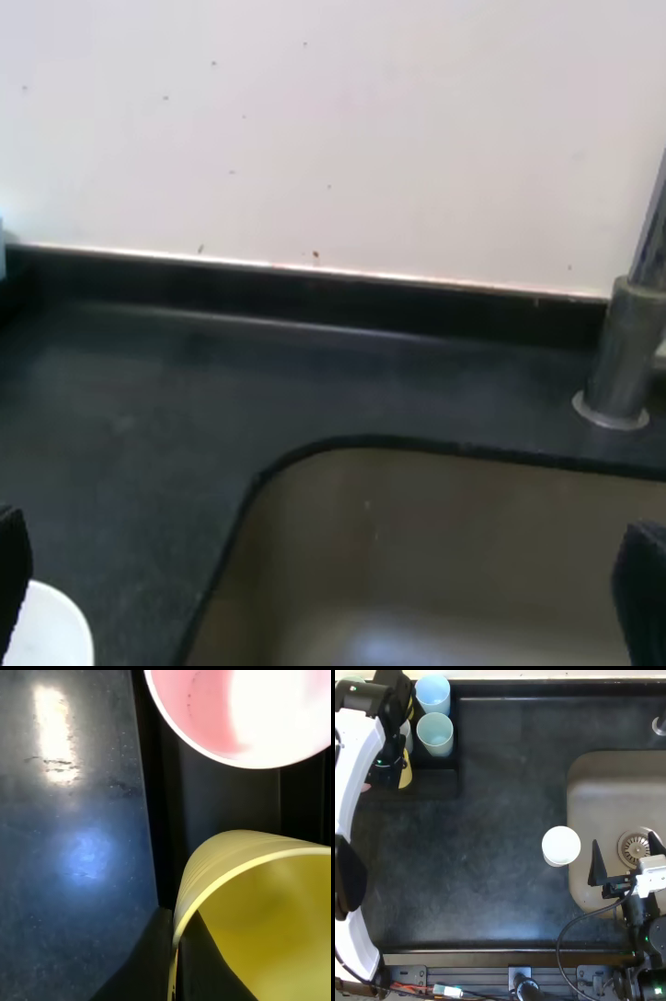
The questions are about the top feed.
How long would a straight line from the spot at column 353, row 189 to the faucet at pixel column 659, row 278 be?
224 mm.

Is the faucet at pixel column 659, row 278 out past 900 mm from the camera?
No.

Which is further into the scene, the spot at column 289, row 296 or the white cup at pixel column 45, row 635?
The spot at column 289, row 296.

